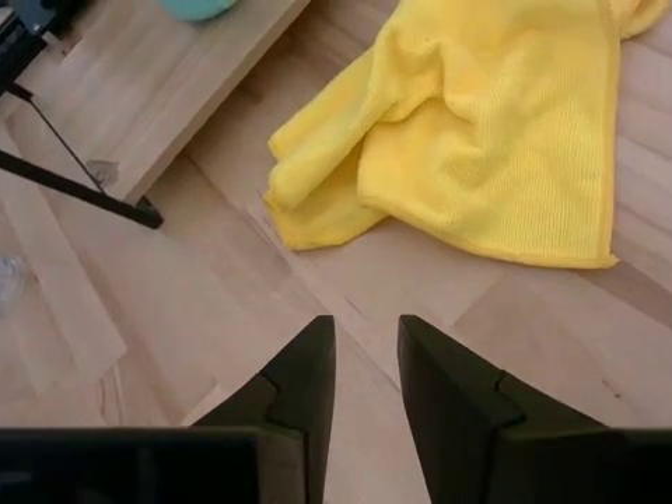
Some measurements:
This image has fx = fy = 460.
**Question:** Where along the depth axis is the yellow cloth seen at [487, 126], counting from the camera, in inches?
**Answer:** 10.2 in

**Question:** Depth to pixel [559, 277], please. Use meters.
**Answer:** 0.250 m

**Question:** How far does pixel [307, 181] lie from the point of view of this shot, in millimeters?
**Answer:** 277 mm

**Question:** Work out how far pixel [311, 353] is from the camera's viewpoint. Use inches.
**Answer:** 3.2 in

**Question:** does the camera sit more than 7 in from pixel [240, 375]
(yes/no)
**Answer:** yes

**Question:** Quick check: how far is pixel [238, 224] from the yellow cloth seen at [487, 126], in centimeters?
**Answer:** 19.2 cm

